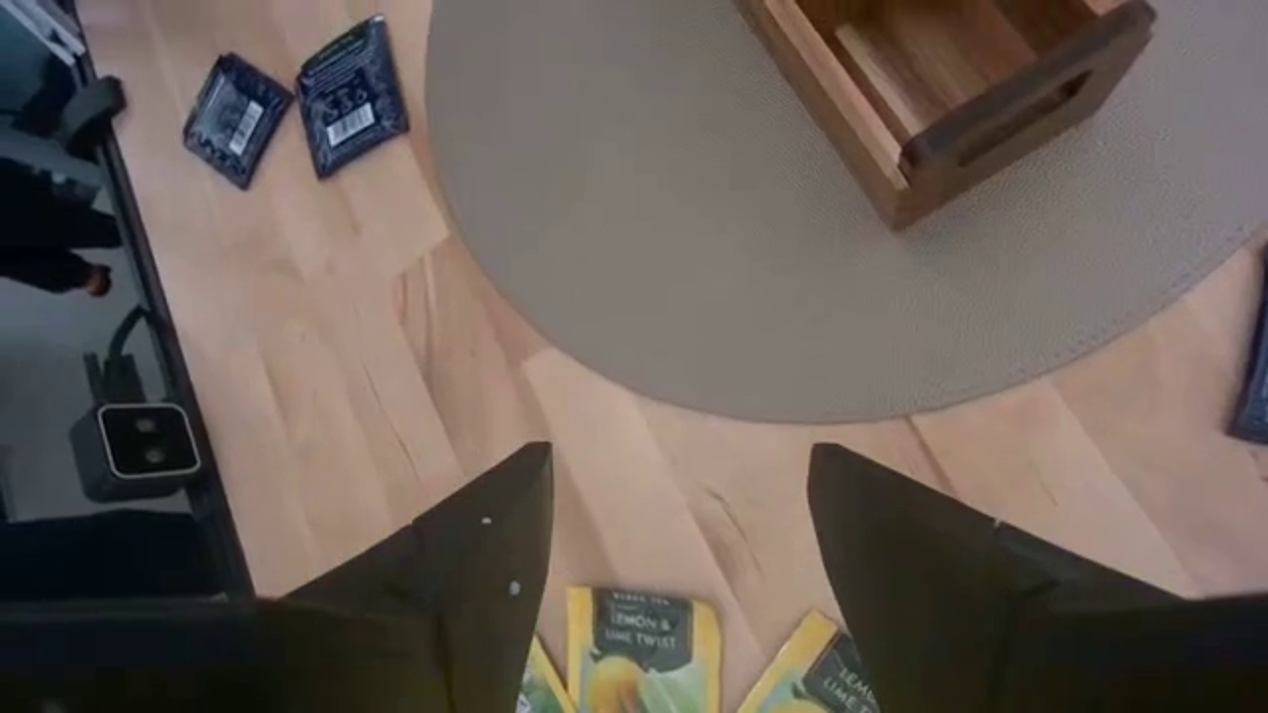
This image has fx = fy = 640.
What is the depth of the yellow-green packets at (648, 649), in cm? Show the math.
Physical size ≈ 6.7 cm
Endpoints: (567, 649), (722, 649)
Size in the image = 722 − 567 = 155 px
Depth = focal length × physical size ÷ size in the image = 640 × 6.7 ÷ 155 = 27.7 cm
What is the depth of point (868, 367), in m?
0.24
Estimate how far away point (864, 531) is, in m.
0.09
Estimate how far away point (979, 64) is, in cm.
23.2
